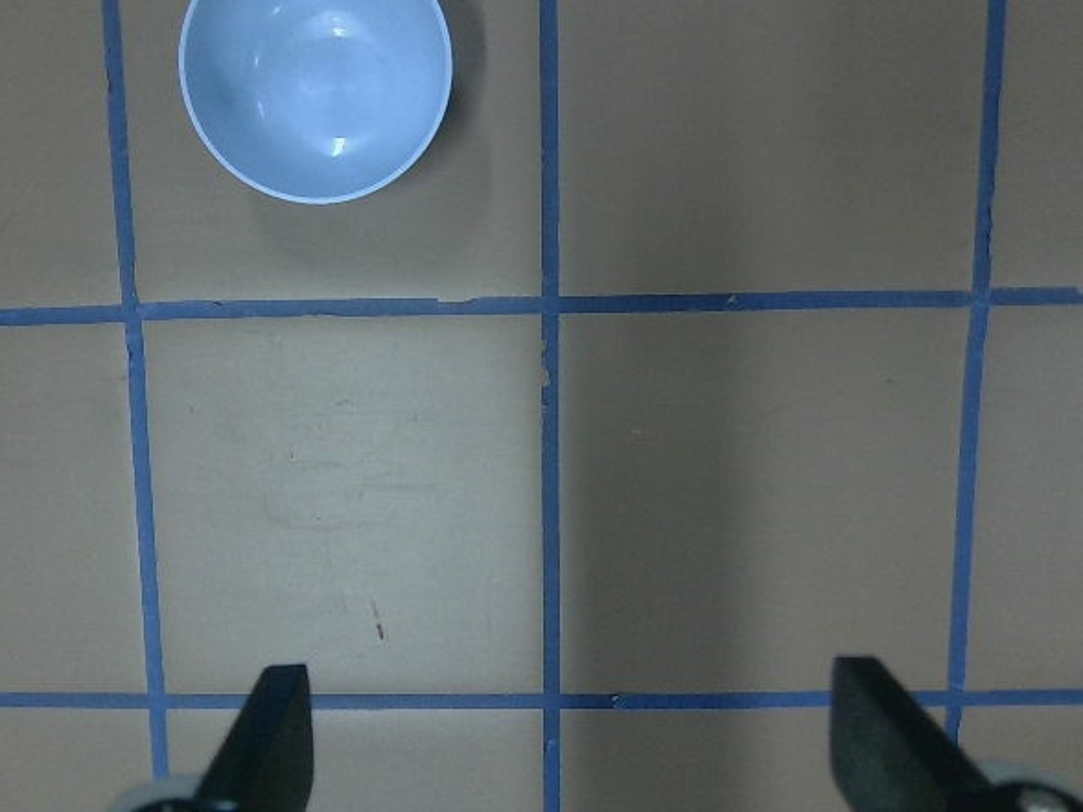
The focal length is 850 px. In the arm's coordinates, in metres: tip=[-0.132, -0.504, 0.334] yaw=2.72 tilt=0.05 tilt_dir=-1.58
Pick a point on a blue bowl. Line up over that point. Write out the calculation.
Blue bowl: at (315, 56)
Going straight down, the gripper lands at: (536, 432)
Offset right in the picture: about -0.115 m
Offset up in the picture: about 0.212 m
Picture right, in the arm's axes = (cos(yaw), sin(yaw)) = (cos(2.72), sin(2.72)) = (-0.912, 0.409)
Picture up, in the arm's axes = (-sin(yaw), cos(yaw)) = (-0.409, -0.912)
Move = offset right * picture right + offset up * picture up = -0.115 * (-0.912, 0.409) + 0.212 * (-0.409, -0.912) = (0.018, -0.240) m
Goal = tip + move = (-0.132, -0.504) + (0.018, -0.240) = (-0.114, -0.744) m
Length of the move = sqrt(0.018^2 + (-0.240)^2) = 0.241 m
Lined up to begin with (within 0.02 m)? 0.241 >= 0.02, so no
